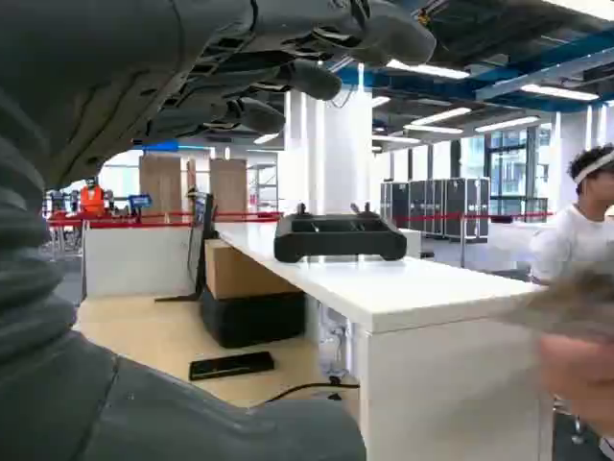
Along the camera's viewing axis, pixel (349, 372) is 691 millimetres out.
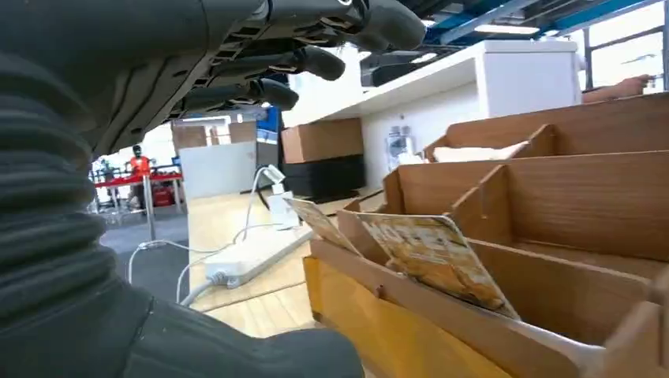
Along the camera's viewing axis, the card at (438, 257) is 115 millimetres out.
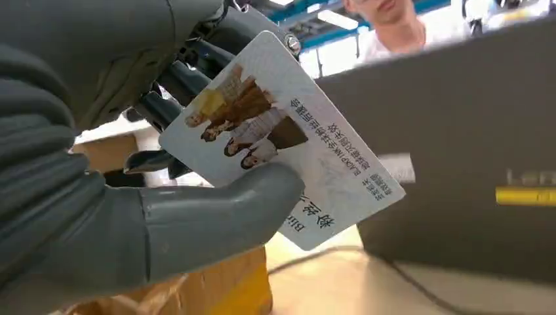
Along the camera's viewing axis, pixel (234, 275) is 256 millimetres out.
